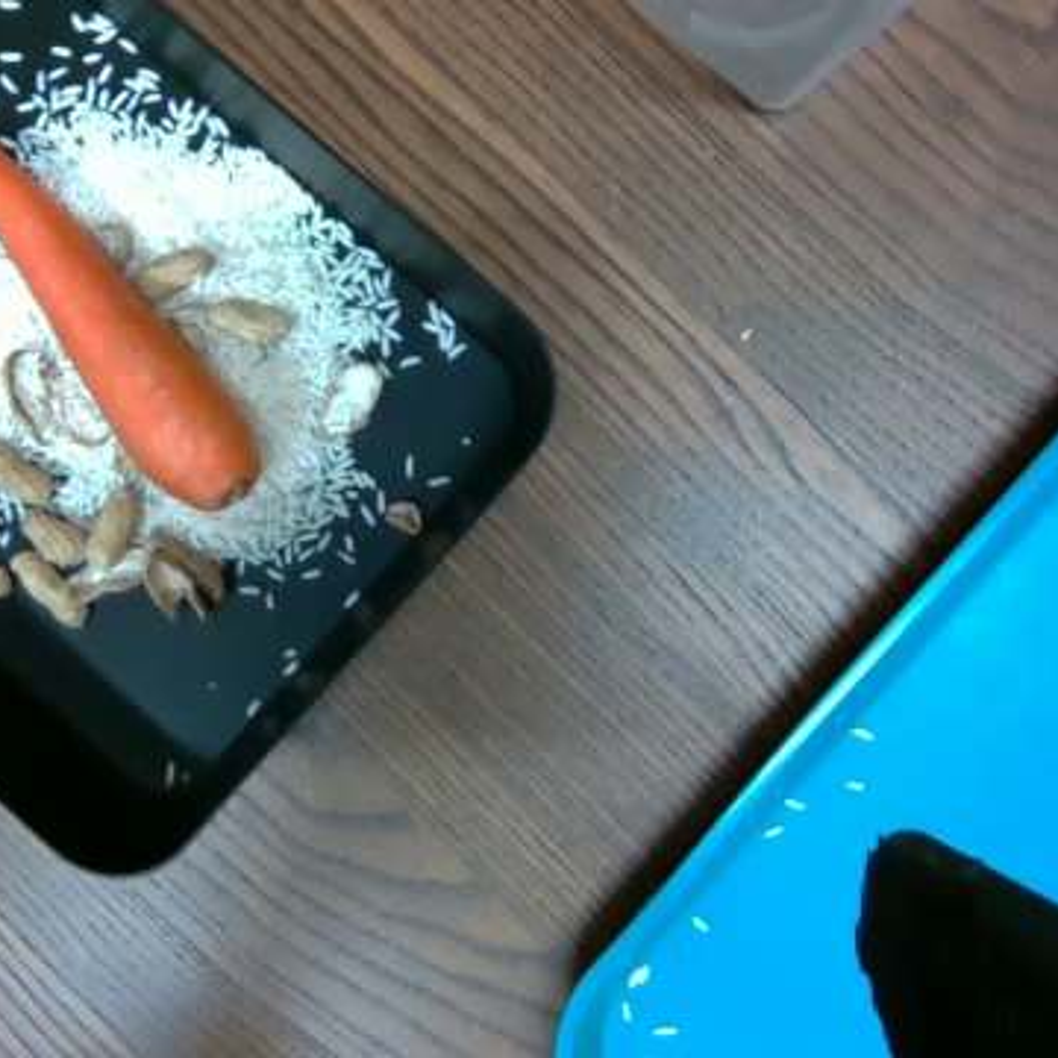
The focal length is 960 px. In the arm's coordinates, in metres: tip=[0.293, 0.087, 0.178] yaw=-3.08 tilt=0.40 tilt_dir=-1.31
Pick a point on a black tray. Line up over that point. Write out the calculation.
Black tray: pixel (354, 559)
Spot straight below the gripper: (463, 611)
Gap right in the picture: about -0.031 m
Gap up in the picture: about 0.014 m
Picture right, in the arm's axes = (cos(yaw), sin(yaw)) = (cos(-3.08), sin(-3.08)) = (-0.998, -0.062)
Picture up, in the arm's axes = (-sin(yaw), cos(yaw)) = (0.062, -0.998)
Move = gap right * picture right + gap up * picture up = -0.031 * (-0.998, -0.062) + 0.014 * (0.062, -0.998) = (0.032, -0.012) m
New position = tip + move = (0.293, 0.087) + (0.032, -0.012) = (0.325, 0.075) m
Distance to move = sqrt(0.032^2 + (-0.012)^2) = 0.034 m
Lined up to begin with (within 0.02 m)? 0.034 >= 0.02, so no
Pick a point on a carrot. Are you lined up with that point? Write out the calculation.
Carrot: pixel (101, 327)
Spot straight below the gripper: (463, 611)
Gap right in the picture: about -0.092 m
Gap up in the picture: about 0.076 m
Picture right, in the arm's axes = (cos(yaw), sin(yaw)) = (cos(-3.08), sin(-3.08)) = (-0.998, -0.062)
Picture up, in the arm's axes = (-sin(yaw), cos(yaw)) = (0.062, -0.998)
Move = gap right * picture right + gap up * picture up = -0.092 * (-0.998, -0.062) + 0.076 * (0.062, -0.998) = (0.097, -0.070) m
New position = tip + move = (0.293, 0.087) + (0.097, -0.070) = (0.390, 0.017) m
Distance to move = sqrt(0.097^2 + (-0.070)^2) = 0.120 m
Lined up (within 0.02 m)? 0.120 >= 0.02, so no
